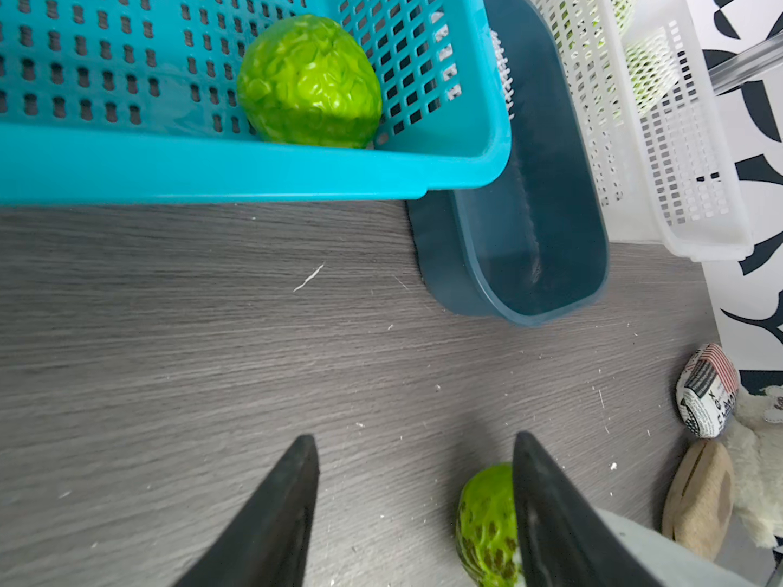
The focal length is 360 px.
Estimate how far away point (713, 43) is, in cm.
59.4
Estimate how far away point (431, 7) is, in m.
0.198
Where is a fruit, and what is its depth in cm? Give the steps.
Pixel: (306, 84)
Edge pixels: (239, 74), (379, 84)
Span in the image = sqrt((379 - 239)^2 + (84 - 74)^2) = 140 px
Physical span ≈ 6.9 cm
Depth = focal length * physical span / span in the image = 360 * 6.9 / 140 = 17.7 cm
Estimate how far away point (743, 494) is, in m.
0.432
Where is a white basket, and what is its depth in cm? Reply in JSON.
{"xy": [671, 129], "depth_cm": 47.0}
